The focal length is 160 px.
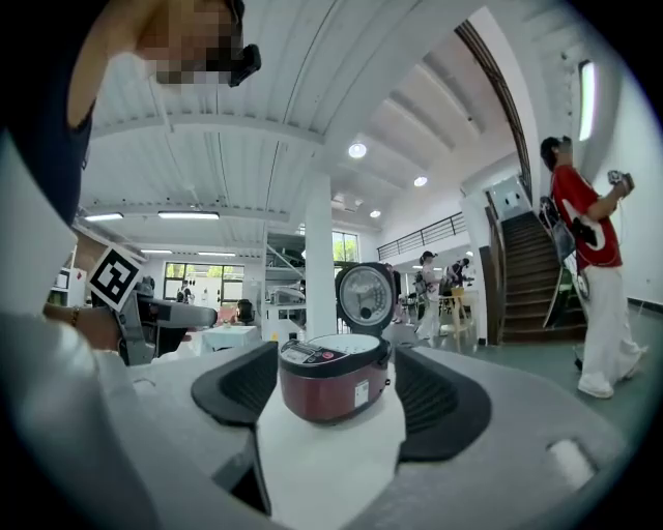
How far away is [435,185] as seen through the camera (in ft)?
17.163

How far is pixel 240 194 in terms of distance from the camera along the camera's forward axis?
2.282 metres

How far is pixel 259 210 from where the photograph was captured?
110.50 inches

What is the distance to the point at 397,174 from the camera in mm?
5528

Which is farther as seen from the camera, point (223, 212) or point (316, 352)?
point (223, 212)

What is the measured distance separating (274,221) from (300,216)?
0.579 meters

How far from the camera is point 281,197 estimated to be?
253.1cm

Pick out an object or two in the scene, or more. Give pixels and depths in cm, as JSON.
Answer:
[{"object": "cooker", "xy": [334, 379], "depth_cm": 28.3}]

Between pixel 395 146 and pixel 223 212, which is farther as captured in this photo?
pixel 395 146

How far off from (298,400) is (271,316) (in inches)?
156.58

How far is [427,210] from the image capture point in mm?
5735

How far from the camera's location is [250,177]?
1978 mm

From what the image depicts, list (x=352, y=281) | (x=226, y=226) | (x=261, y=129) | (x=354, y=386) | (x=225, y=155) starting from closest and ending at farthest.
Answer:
(x=354, y=386) → (x=352, y=281) → (x=261, y=129) → (x=225, y=155) → (x=226, y=226)

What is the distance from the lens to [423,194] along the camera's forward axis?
18.920ft

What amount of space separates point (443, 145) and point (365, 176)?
3.229m

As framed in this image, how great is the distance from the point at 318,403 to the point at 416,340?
2.845 m

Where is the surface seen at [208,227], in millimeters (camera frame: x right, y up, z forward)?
(-3072, 932, 3140)

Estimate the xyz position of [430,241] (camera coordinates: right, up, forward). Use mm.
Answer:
(3941, 966, 5744)
